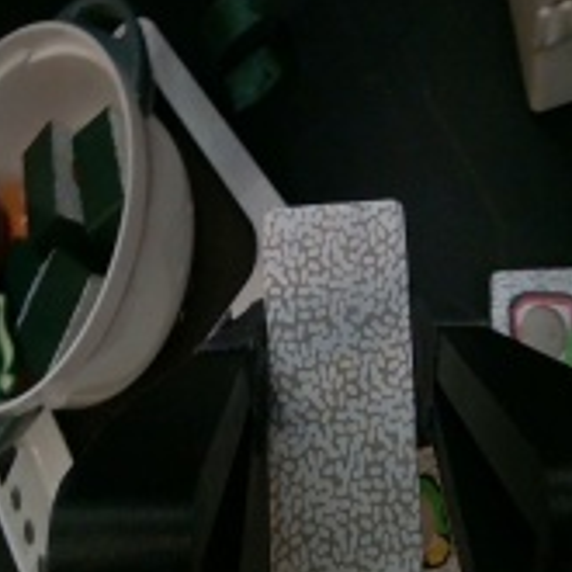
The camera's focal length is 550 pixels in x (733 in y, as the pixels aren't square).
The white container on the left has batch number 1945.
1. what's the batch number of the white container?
Its batch number is 1945.
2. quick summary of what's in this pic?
A black gripper is around a grey patterned piece on a dark surface, with a white container of dark green blocks on the left.
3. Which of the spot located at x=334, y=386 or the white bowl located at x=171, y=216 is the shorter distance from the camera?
the spot located at x=334, y=386
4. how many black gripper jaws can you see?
Two jaws
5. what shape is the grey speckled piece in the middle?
It's a long rectangle with rounded corners.
